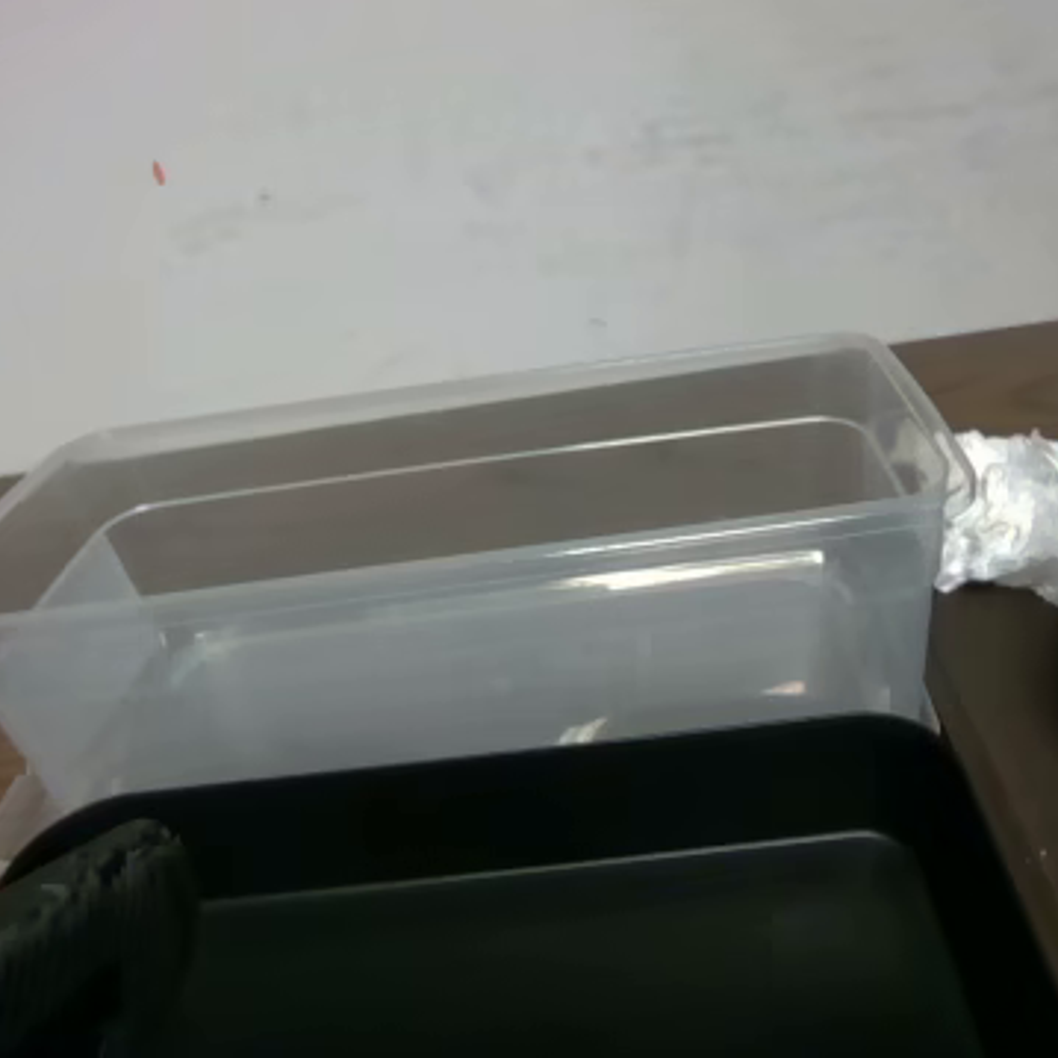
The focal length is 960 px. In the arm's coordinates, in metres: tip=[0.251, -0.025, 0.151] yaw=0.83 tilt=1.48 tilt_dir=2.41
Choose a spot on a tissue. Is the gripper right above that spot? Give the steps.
Tissue: pixel (1021, 531)
Where the gripper would land: below the picture
Offset right in the picture ≈ 0.139 m
Offset up in the picture ≈ 0.261 m
Picture right, in the arm's axes = (cos(yaw), sin(yaw)) = (cos(0.83), sin(0.83)) = (0.675, 0.738)
Picture up, in the arm's axes = (-sin(yaw), cos(yaw)) = (-0.738, 0.675)
Move = offset right × picture right + offset up × picture up = 0.139 × (0.675, 0.738) + 0.261 × (-0.738, 0.675) = (-0.099, 0.279) m
Target = tip + move = (0.251, -0.025) + (-0.099, 0.279) = (0.152, 0.254) m
Length of the move = √((-0.099)² + 0.279²) = 0.296 m
Lined up (within 0.02 m)? 0.296 ≥ 0.02, so no
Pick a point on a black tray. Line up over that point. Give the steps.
Black tray: pixel (705, 894)
Where the gripper would land: below the picture
Offset right in the picture ≈ 0.005 m
Offset up in the picture ≈ 0.119 m
Picture right, in the arm's axes = (cos(yaw), sin(yaw)) = (cos(0.83), sin(0.83)) = (0.675, 0.738)
Picture up, in the arm's axes = (-sin(yaw), cos(yaw)) = (-0.738, 0.675)
Move = offset right × picture right + offset up × picture up = 0.005 × (0.675, 0.738) + 0.119 × (-0.738, 0.675) = (-0.084, 0.084) m
Target = tip + move = (0.251, -0.025) + (-0.084, 0.084) = (0.167, 0.059) m
Length of the move = √((-0.084)² + 0.084²) = 0.119 m
Lined up before moving (within 0.02 m)? 0.119 ≥ 0.02, so no
